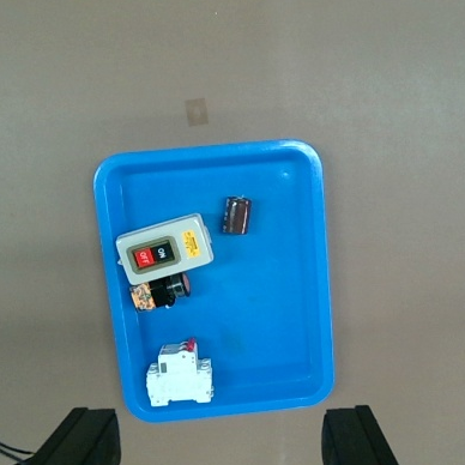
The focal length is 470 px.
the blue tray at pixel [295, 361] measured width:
26.5 cm
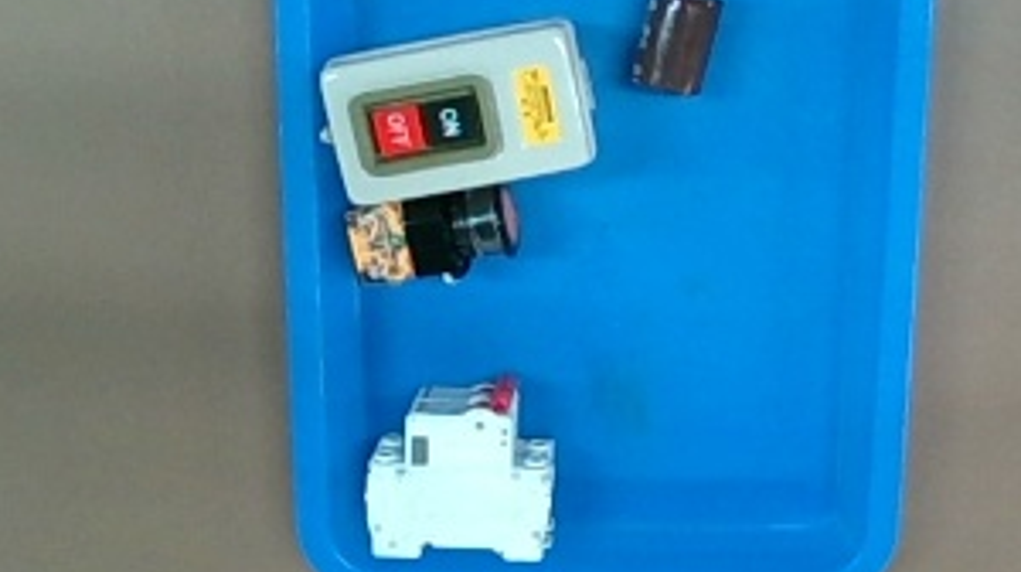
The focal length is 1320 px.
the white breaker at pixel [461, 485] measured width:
7.8 cm
